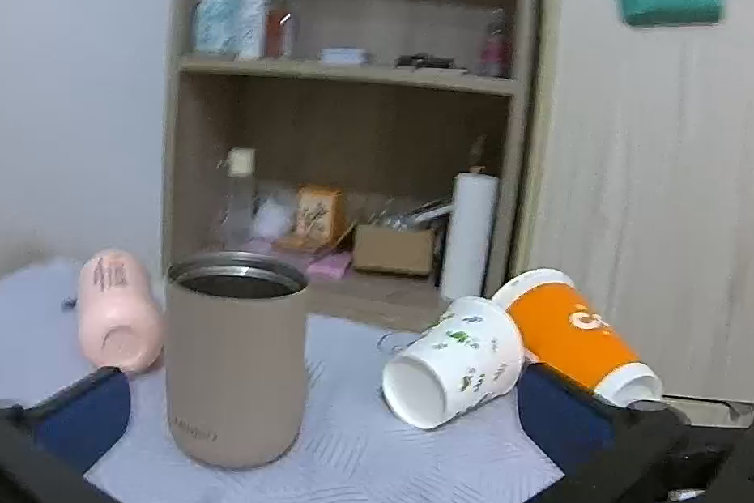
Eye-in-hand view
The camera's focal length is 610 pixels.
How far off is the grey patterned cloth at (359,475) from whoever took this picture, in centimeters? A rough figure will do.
About 32 cm
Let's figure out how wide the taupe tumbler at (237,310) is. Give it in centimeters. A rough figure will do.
About 7 cm
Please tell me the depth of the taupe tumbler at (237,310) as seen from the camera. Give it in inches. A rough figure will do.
About 11 in
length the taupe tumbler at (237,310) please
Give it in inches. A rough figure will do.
About 5 in
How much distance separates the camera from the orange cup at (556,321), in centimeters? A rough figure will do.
About 40 cm
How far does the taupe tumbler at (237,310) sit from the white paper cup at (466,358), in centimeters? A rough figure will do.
About 16 cm
